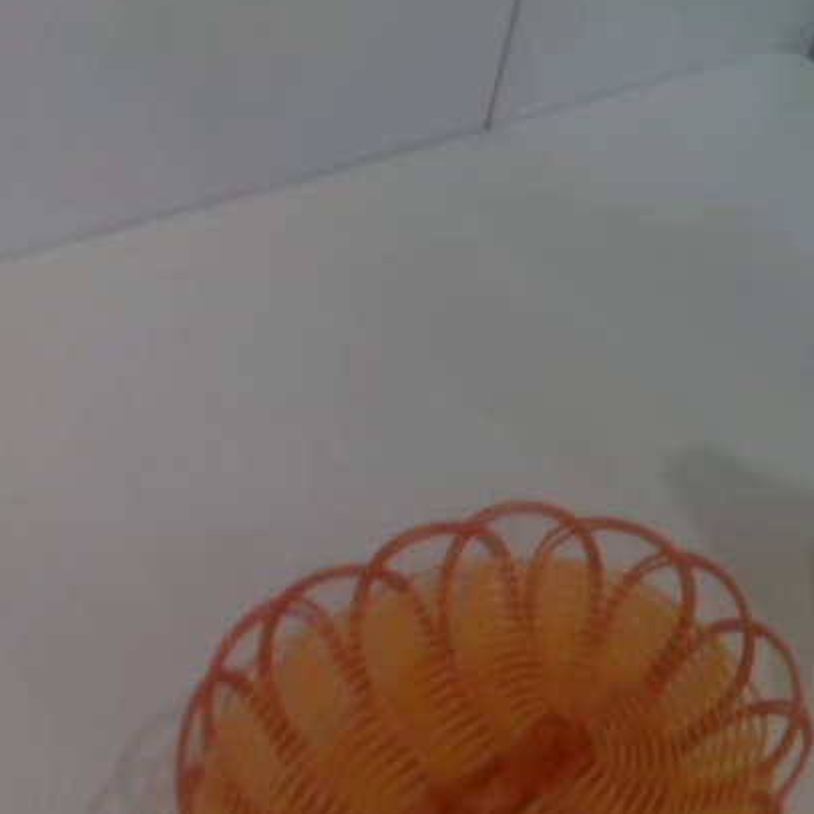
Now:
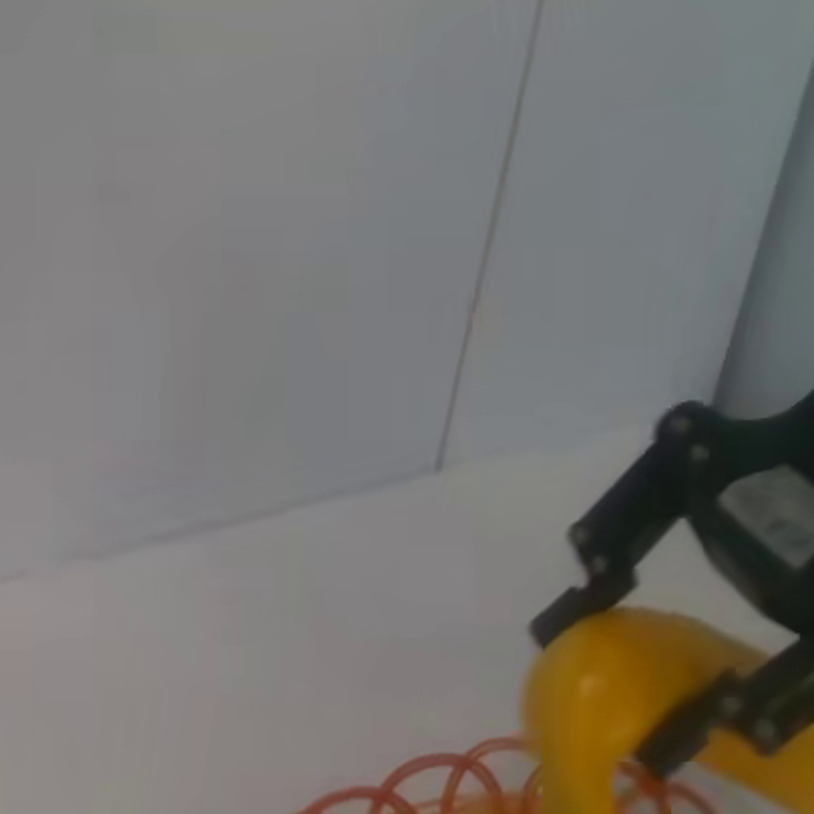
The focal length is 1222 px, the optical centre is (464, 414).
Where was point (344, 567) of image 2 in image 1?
[368, 261]
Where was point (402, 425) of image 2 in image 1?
[443, 87]
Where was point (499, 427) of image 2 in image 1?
[558, 84]
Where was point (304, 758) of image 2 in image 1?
[306, 495]
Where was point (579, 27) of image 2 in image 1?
out of view
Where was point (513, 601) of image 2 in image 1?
[553, 305]
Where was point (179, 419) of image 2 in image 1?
[174, 90]
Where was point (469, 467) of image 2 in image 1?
[521, 131]
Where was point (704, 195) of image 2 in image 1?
out of view
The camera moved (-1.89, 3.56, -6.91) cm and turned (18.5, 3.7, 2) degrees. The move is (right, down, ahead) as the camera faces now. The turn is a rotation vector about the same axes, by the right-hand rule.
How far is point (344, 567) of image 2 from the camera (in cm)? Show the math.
Match in image 1: (368, 261)
Lens distortion: small
With the camera's turn undone = (368, 261) rotated by (-18.5, -3.7, -2) degrees = (287, 665)
Disparity in y = 665 − 567 = 98 px
Pixels from centre = 665 − 414 = 251 px
Depth = (focal length × move down − pixels from centre × move ahead) / disparity = (1222 × 3.56 − 251 × (-6.91)) / 98 = (4350.32 − (-1734.41)) / 98 = 6084.73 / 98 = 62.1 cm
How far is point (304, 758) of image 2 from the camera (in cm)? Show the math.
Match in image 1: (306, 495)
Lens distortion: small
With the camera's turn undone = (306, 495) rotated by (-18.5, -3.7, -2) degrees = (219, 926)
Disparity in y = 926 − 758 = 168 px
Pixels from centre = 926 − 414 = 512 px
Depth = (focal length × move down − pixels from centre × move ahead) / disparity = (1222 × 3.56 − 512 × (-6.91)) / 168 = (4350.32 − (-3537.92)) / 168 = 7888.24 / 168 = 47.0 cm
